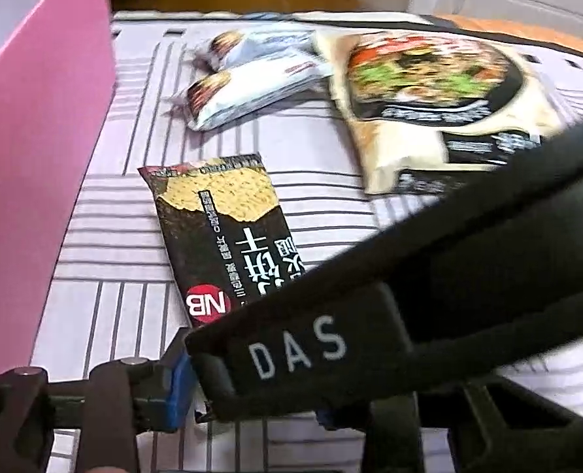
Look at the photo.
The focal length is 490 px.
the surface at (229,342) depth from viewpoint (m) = 0.092
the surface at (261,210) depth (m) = 0.189
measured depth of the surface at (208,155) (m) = 0.273
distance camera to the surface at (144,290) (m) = 0.212
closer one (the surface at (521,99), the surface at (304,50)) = surface at (521,99)
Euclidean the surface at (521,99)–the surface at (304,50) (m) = 0.154
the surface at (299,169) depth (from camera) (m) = 0.271
